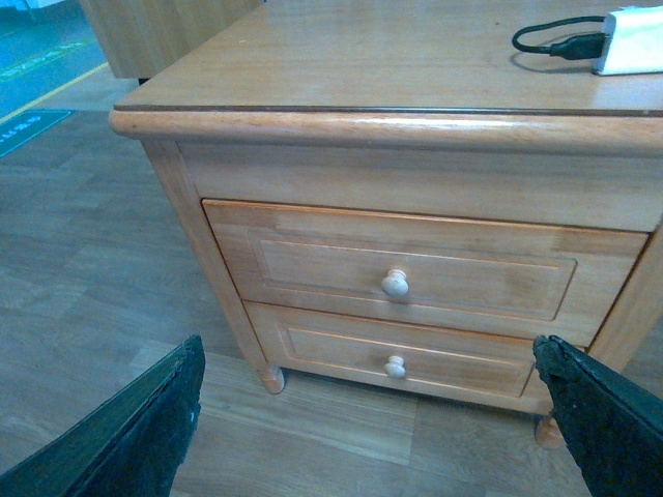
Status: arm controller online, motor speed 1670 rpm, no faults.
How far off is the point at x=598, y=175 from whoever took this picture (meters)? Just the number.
0.276

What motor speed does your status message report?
1670 rpm

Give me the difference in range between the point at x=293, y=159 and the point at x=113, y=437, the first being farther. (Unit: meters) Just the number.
0.266

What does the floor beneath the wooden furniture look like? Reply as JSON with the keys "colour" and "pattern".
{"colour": "grey", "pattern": "wood-like planks"}

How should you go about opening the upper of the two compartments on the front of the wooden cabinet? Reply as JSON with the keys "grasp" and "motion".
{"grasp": "close your fingers around its knob", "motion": "pull it gently straight out, away from the cabinet"}

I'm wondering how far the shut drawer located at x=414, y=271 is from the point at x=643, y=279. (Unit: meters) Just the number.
0.183

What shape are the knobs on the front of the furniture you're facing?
Round

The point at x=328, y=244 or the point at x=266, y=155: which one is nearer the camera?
point at x=266, y=155

